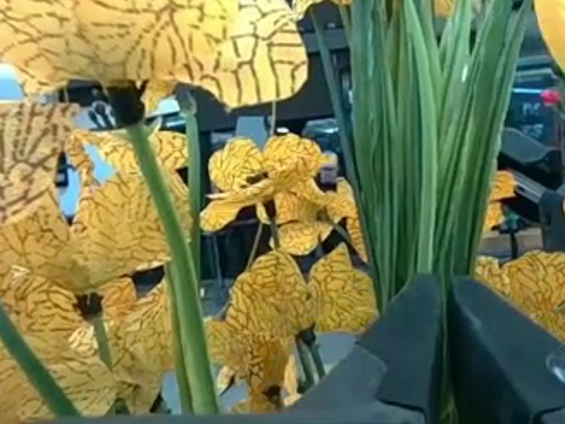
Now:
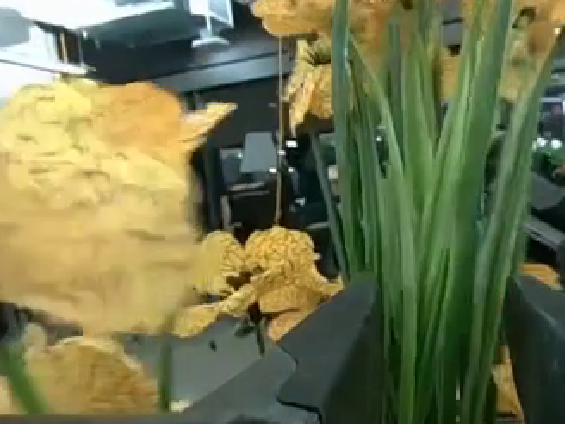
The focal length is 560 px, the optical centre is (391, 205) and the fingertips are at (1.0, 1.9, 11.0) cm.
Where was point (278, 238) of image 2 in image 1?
[291, 145]
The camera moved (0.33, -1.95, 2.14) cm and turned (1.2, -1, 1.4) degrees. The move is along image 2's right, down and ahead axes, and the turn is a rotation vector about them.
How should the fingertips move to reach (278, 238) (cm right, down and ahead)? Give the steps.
In image 1: (291, 145)
Lens distortion: small
Without the rotation = (291, 145) rotated by (-1.2, 1, -1.4) degrees = (300, 159)
Shift in y = 159 - 238 = -79 px
Pixels from centre = 159 - 205 = -46 px
Depth = (focal length * move down - pixels from centre * move ahead) / shift = (560 * (-1.95) - (-46) * 2.14) / (-79) = (-1092 - (-98.44)) / (-79) = -993.56 / (-79) = 12.6 cm
Right of the camera = (x - centre x) * depth / focal length = (278 - 391) * 12.6 / 560 = -2.5 cm
Down from the camera = (y - centre y) * depth / focal length = (238 - 205) * 12.6 / 560 = 0.7 cm
From the fingertips = (right, down, depth) - fingertips = (-2.5, 0.7, 12.6) - (1.0, 1.9, 11.0) = (-3.5, -1.2, 1.6) cm
Between the fingers? no
